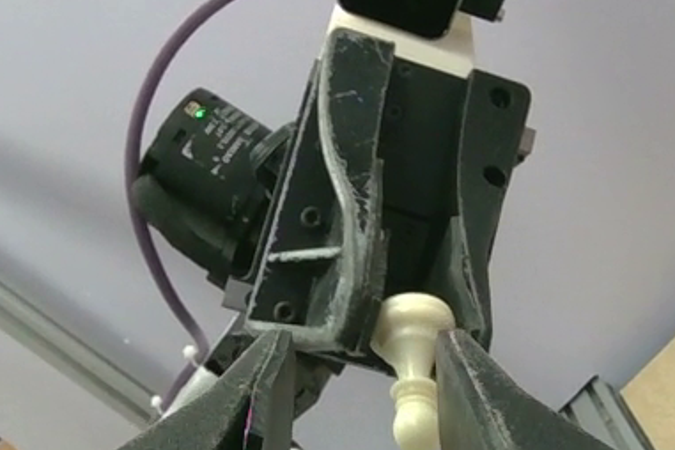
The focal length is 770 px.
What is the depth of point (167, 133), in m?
0.309
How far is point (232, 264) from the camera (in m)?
0.326
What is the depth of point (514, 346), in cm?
74.2
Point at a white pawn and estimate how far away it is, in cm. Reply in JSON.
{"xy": [411, 314], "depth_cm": 16.3}
